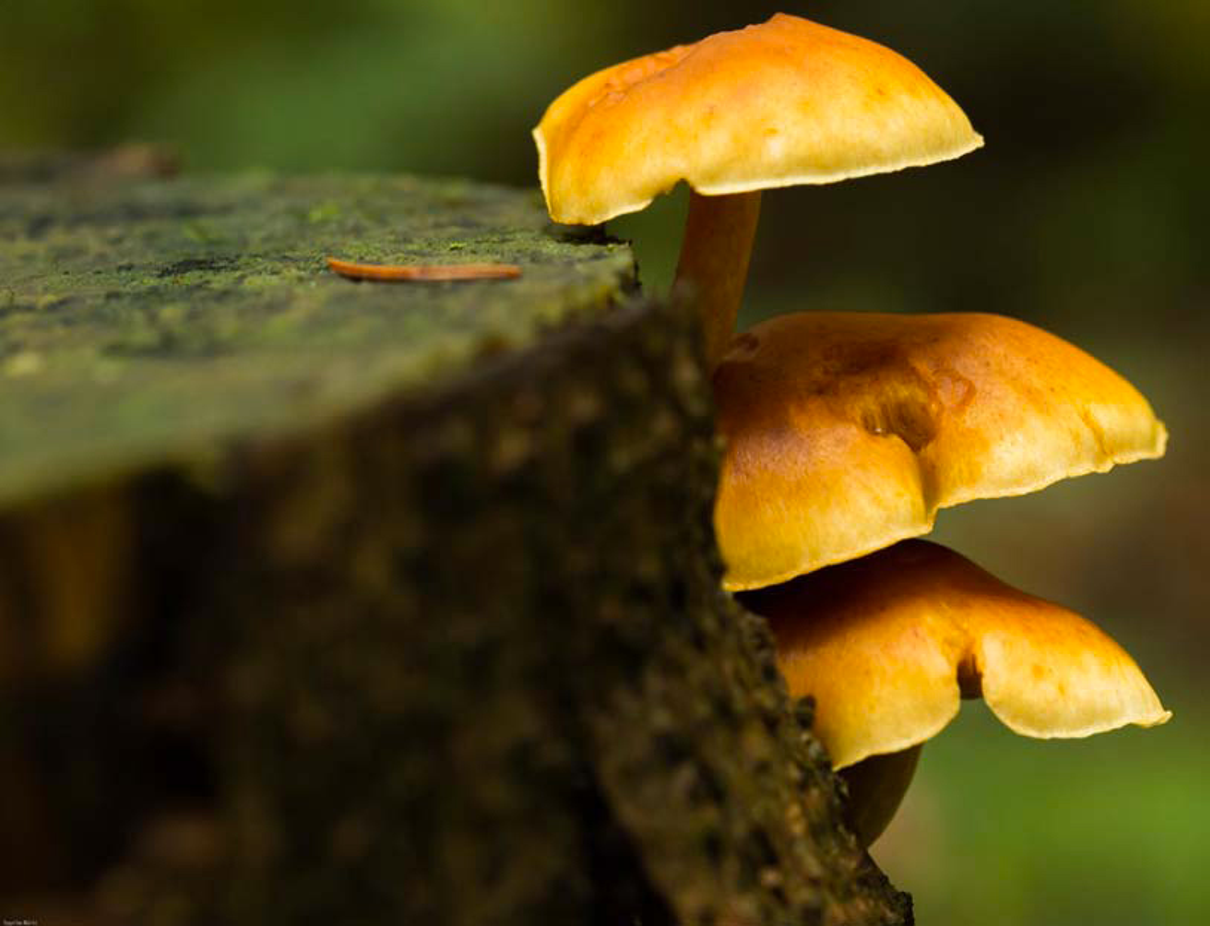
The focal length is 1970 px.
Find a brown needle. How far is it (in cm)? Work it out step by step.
Location: (422, 271)
Endpoints: (327, 265), (519, 272)
Apparent size = √((519 - 327)² + (272 - 265)²) = 192 px
True size ≈ 1.7 cm
Depth = focal length · true size / apparent size = 1970 · 1.7 / 192 = 17.4 cm
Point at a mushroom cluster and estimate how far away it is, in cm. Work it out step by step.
Location: (861, 402)
Endpoints: (700, 45), (1027, 735)
Apparent size = √((1027 - 700)² + (735 - 45)²) = 764 px
True size ≈ 7.0 cm
Depth = focal length · true size / apparent size = 1970 · 7.0 / 764 = 18.0 cm
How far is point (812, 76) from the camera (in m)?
0.18
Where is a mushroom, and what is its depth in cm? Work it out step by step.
Location: (739, 138)
Endpoints: (543, 183), (944, 94)
Apparent size = √((944 - 543)² + (183 - 94)²) = 411 px
True size ≈ 3.7 cm
Depth = focal length · true size / apparent size = 1970 · 3.7 / 411 = 17.7 cm
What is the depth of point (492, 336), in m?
0.14
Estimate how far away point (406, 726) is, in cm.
13.8
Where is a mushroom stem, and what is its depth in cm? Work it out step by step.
Location: (717, 262)
Endpoints: (711, 369), (723, 196)
Apparent size = √((723 - 711)² + (369 - 196)²) = 173 px
True size ≈ 1.7 cm
Depth = focal length · true size / apparent size = 1970 · 1.7 / 173 = 19.4 cm
